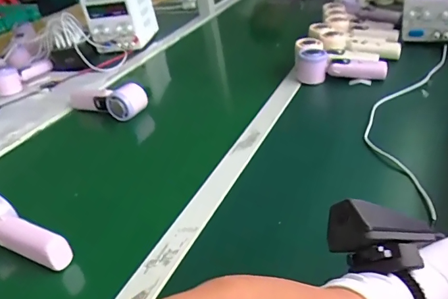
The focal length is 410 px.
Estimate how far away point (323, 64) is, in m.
0.772
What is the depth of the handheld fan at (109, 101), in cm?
80.1
